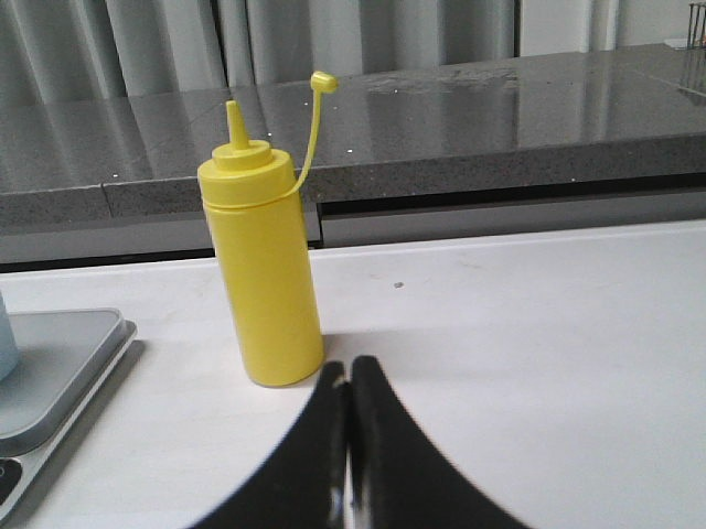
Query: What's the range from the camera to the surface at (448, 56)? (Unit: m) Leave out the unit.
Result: 1.101
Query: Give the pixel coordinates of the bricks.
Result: Not in view.
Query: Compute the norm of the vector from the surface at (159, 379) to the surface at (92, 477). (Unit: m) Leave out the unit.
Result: 0.093
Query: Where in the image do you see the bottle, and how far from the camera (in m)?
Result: (263, 277), 0.354 m
